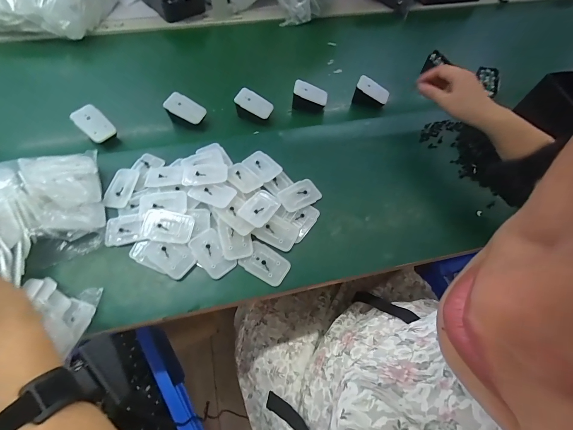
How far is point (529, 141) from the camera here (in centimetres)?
37.6

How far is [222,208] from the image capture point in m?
0.418

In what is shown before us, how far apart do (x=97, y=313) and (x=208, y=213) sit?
191mm

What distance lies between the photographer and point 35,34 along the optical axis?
60.7 cm

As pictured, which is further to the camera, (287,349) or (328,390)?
(287,349)

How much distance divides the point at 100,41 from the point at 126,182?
1.600ft

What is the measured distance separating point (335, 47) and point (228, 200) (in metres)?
0.500

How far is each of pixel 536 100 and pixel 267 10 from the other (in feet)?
2.060

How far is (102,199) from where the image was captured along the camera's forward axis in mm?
430

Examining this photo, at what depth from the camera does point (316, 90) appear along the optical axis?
54.6 centimetres

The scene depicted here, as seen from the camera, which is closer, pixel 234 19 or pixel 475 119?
pixel 475 119

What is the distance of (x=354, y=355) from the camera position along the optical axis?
1.206ft

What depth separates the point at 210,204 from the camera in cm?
41.9

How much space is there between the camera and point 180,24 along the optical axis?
2.274ft

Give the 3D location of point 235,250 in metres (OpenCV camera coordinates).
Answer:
(-0.074, 0.052, 0.402)

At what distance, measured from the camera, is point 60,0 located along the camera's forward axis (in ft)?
1.852

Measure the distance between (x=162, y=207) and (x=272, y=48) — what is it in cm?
52.6

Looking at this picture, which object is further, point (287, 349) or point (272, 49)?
point (272, 49)

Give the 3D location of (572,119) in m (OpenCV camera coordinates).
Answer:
(0.477, -0.160, 0.466)

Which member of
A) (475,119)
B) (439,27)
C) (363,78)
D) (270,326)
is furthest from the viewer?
(439,27)

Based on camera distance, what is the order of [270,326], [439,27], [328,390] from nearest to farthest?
[328,390], [270,326], [439,27]

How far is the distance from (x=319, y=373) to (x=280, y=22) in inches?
31.60

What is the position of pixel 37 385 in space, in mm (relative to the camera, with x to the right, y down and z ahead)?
(-210, 144, 236)
